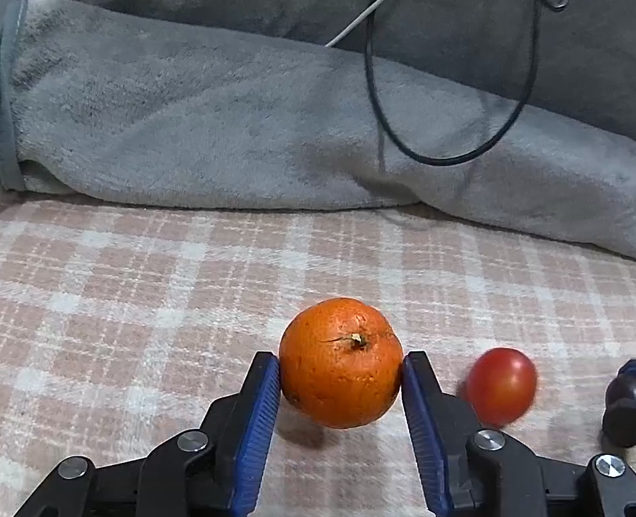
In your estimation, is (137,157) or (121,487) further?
(137,157)

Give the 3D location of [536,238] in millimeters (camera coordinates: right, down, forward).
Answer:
(147, -13, 248)

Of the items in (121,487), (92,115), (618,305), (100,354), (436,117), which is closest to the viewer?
(121,487)

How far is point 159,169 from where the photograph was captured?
0.621ft

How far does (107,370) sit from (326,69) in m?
0.177

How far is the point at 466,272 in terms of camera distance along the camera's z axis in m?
0.212

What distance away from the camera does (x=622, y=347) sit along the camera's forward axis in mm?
200

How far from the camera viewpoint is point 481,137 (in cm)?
20.3

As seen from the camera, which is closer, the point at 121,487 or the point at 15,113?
the point at 121,487

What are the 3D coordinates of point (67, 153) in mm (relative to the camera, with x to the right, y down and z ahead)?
(-124, -51, 170)

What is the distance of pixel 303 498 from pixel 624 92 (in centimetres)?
31.5

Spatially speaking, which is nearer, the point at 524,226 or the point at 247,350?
the point at 247,350

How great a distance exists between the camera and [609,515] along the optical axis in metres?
0.048

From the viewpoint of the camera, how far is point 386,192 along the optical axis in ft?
0.725

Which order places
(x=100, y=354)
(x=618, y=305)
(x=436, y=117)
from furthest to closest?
(x=618, y=305), (x=436, y=117), (x=100, y=354)

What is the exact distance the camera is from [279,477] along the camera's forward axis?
0.130 m

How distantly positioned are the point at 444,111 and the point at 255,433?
0.184 meters

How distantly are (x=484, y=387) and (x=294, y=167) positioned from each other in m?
0.135

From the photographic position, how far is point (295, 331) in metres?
0.122

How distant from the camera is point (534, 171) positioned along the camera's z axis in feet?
0.698

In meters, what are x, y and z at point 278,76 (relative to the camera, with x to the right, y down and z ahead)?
(-0.021, -0.093, 0.197)

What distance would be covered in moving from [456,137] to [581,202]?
0.105m

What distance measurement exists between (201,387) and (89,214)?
0.109m
